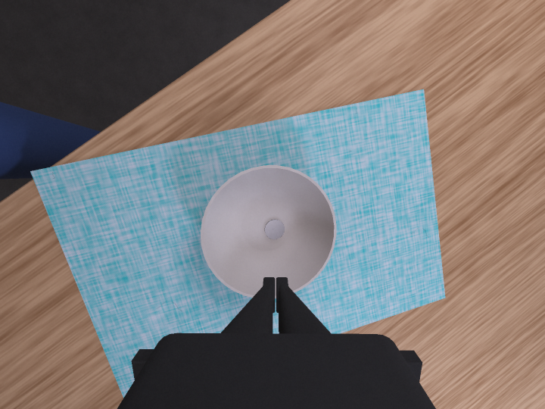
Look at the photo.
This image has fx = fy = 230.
The coin located at (274, 229) lies at roughly 293mm from the camera.
In this image, the depth of point (72, 99) is roughly 867mm.
The camera is separated from point (302, 126) by 287mm.
In camera coordinates, point (283, 78) has a depth of 277mm.
